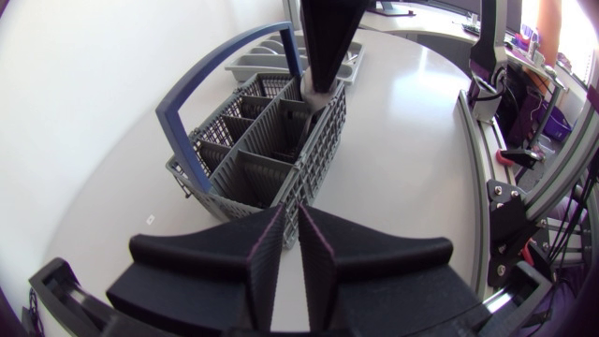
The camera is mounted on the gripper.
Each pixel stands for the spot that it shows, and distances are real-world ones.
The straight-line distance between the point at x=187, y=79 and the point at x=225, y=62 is 705 mm.
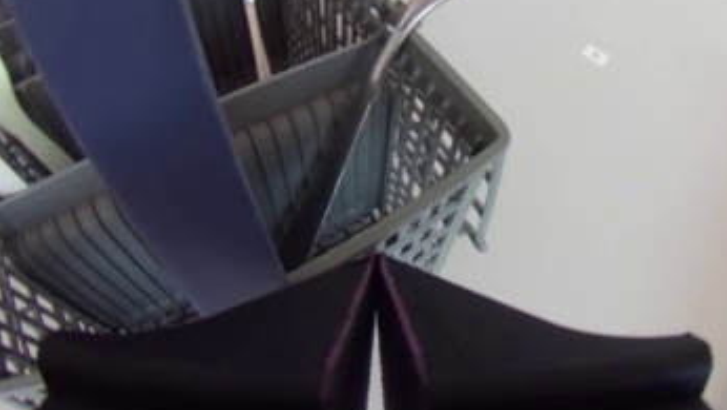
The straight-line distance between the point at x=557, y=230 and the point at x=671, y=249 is 72 mm.
